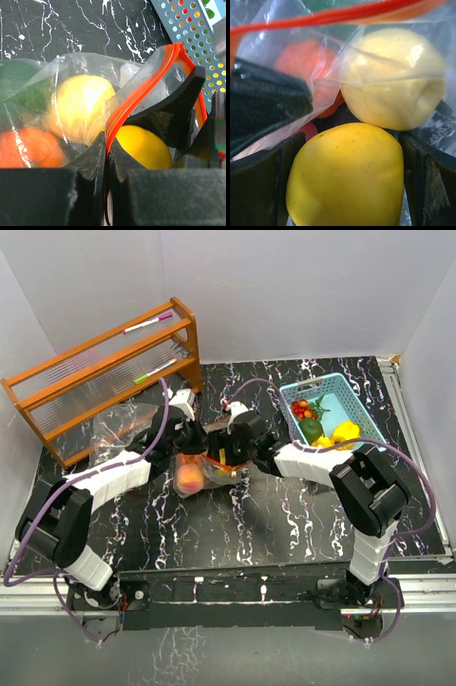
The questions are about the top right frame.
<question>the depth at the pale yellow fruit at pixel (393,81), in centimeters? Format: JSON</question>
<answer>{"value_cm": 11.3}</answer>
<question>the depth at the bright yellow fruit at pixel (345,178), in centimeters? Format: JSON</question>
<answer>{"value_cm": 9.1}</answer>
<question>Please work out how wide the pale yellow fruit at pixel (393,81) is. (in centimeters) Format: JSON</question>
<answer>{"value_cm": 6.6}</answer>
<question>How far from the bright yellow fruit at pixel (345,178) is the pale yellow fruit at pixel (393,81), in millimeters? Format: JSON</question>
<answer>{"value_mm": 62}</answer>
